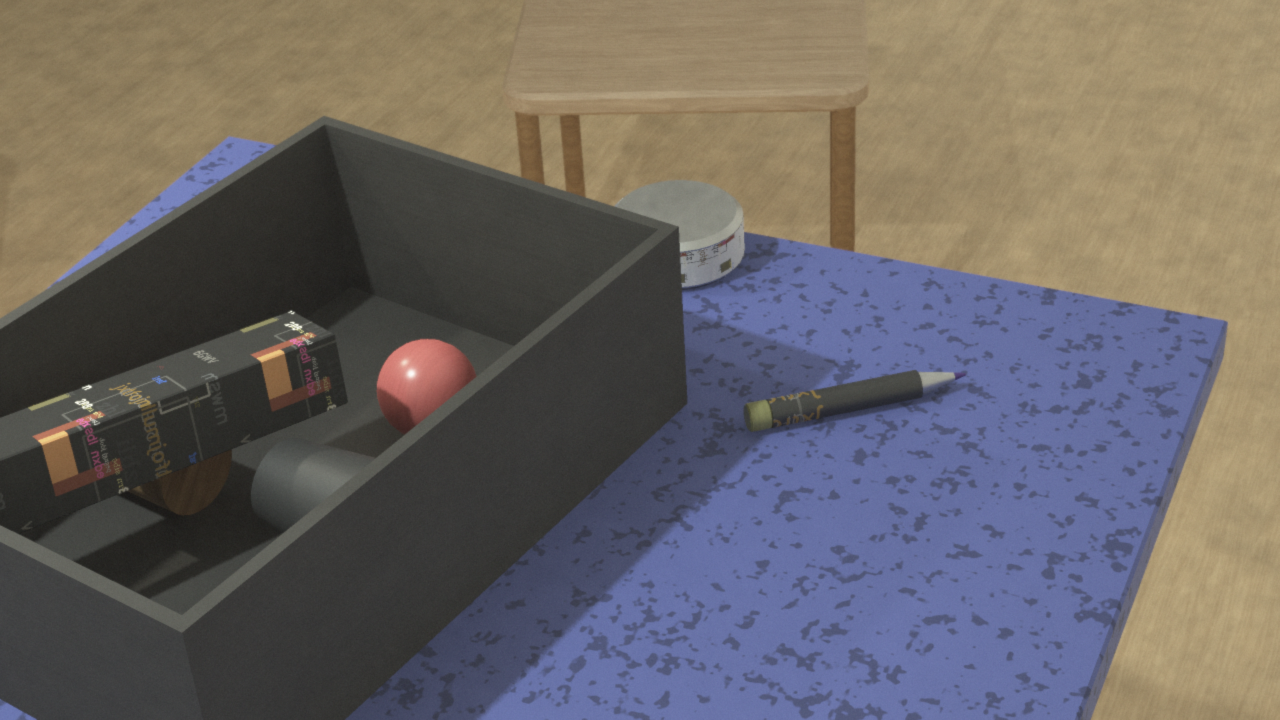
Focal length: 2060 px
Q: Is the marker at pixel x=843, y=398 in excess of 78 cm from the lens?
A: Yes
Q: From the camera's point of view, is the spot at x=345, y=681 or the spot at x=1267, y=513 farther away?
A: spot at x=1267, y=513
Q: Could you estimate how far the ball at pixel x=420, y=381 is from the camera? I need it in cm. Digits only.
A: 113.7
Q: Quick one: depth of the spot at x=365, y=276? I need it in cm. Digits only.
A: 129.7
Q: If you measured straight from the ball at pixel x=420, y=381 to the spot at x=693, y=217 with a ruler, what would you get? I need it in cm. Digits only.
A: 24.4
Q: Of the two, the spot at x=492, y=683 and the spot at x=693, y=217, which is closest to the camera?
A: spot at x=492, y=683
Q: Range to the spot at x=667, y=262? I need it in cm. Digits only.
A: 112.7
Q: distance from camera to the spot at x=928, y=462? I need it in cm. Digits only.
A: 113.8
